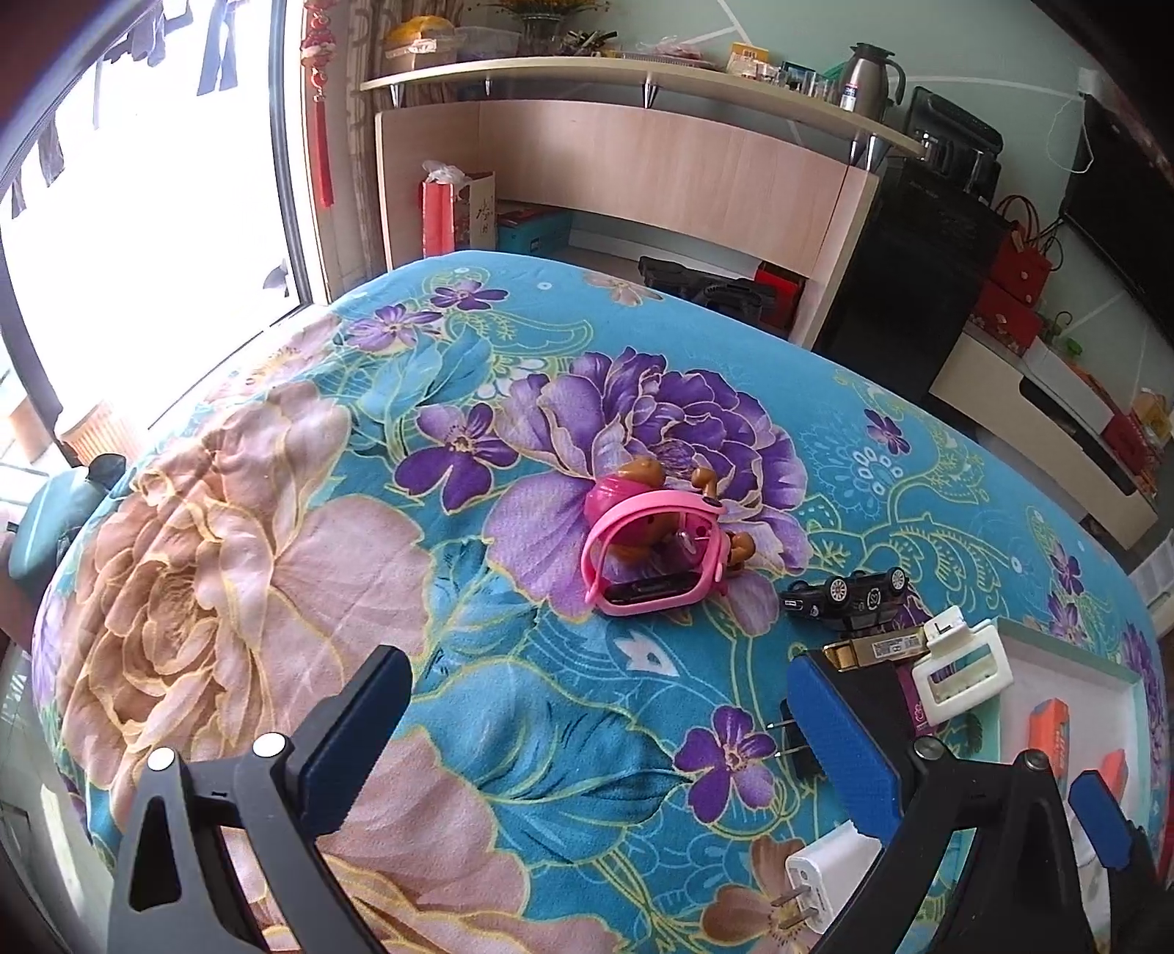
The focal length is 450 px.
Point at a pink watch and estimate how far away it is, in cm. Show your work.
Position in the image: (703, 508)
Endpoints: (580, 563), (729, 537)
Size in the image = √((729 - 580)² + (563 - 537)²) = 151 px
Actual size ≈ 6.1 cm
Depth = focal length · actual size / size in the image = 450 · 6.1 / 151 = 18.2 cm
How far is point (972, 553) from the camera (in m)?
0.240
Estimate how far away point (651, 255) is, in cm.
141.9
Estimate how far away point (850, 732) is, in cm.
7.4
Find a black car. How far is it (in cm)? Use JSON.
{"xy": [858, 601], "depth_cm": 18.2}
